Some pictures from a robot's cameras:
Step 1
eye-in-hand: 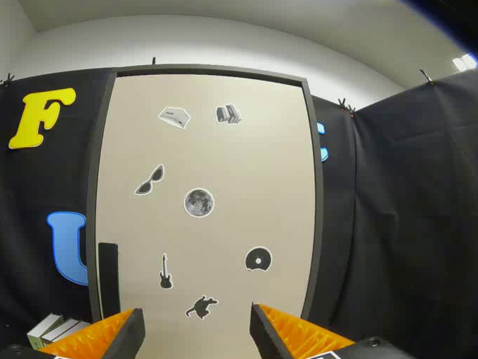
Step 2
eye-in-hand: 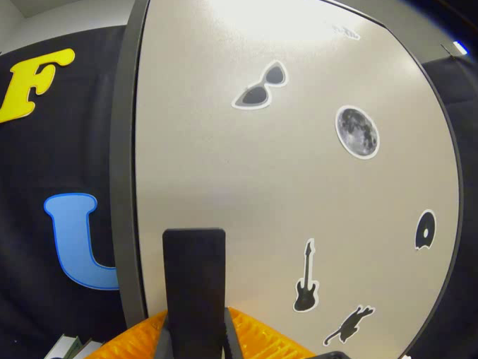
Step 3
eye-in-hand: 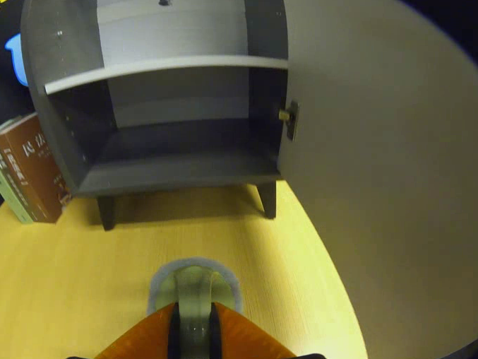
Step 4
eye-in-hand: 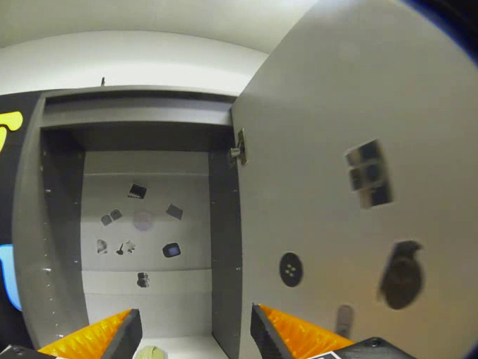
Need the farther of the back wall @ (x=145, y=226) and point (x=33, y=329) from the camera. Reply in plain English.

Looking at the back wall @ (x=145, y=226) and point (x=33, y=329), the one further back is the back wall @ (x=145, y=226).

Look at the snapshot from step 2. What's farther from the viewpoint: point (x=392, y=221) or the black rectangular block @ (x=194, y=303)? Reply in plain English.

Of point (x=392, y=221) and the black rectangular block @ (x=194, y=303), the camera is farther from point (x=392, y=221).

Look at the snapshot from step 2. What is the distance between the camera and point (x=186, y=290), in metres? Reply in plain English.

The z-distance from the camera to point (x=186, y=290) is 0.104 m.

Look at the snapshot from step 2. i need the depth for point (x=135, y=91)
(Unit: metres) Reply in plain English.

The distance from the camera to point (x=135, y=91) is 0.148 m.

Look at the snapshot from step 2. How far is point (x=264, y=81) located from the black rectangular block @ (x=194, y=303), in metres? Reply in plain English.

Point (x=264, y=81) and the black rectangular block @ (x=194, y=303) sit about 0.179 m from each other.

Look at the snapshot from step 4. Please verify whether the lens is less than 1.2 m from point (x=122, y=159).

yes

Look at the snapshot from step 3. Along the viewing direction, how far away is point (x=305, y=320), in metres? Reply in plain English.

Measured from the camera, point (x=305, y=320) is 0.274 m away.

